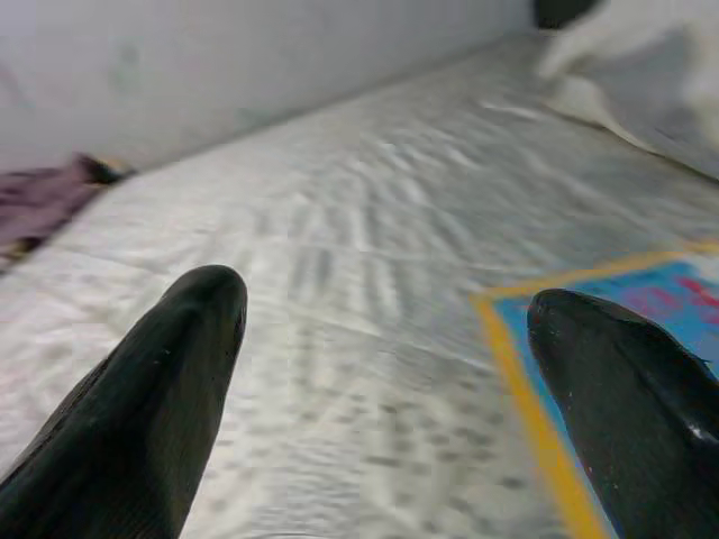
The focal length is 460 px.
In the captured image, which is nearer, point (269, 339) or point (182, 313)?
point (182, 313)

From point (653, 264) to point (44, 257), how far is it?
3.364 ft

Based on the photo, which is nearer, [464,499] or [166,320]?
[166,320]

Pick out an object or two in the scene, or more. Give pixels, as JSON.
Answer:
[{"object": "purple cloth", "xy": [45, 202]}]

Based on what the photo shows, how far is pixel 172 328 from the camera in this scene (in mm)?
71

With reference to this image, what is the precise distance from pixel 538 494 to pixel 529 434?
0.102 ft

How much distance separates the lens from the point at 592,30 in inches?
19.40

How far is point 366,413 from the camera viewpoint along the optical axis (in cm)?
27.1

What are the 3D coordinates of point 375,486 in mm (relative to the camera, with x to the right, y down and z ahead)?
(6, 110, 229)

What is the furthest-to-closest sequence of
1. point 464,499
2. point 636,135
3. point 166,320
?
point 636,135 → point 464,499 → point 166,320

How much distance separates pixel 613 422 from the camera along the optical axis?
0.073m

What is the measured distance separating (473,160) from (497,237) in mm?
215

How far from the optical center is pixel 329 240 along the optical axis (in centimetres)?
50.8

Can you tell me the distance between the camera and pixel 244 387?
0.329 metres

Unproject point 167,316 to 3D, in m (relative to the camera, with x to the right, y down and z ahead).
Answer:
(-0.032, 0.008, 0.075)

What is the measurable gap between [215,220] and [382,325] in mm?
474

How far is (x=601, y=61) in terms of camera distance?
0.463 metres

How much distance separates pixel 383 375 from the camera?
0.295m
